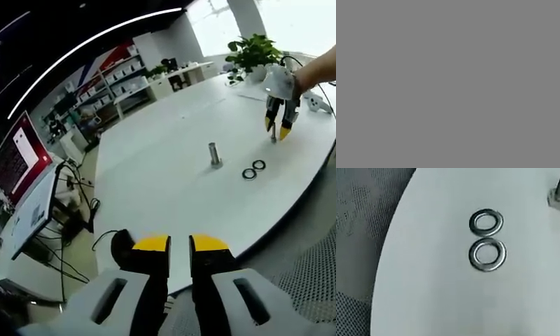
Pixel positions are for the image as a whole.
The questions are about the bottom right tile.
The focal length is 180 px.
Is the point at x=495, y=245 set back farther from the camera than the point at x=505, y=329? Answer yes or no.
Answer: yes
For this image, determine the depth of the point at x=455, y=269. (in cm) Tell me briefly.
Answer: That's 17.3 centimeters.
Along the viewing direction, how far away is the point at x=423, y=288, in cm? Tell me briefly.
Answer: I'd estimate 17.5 centimeters.
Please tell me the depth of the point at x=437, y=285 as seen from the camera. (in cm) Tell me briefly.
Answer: 17.1 centimeters from the camera.
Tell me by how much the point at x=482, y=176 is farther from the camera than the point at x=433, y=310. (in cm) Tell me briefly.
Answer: By about 7.1 centimeters.
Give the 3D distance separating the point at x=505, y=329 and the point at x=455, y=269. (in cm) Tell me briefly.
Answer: My estimate is 7.3 centimeters.
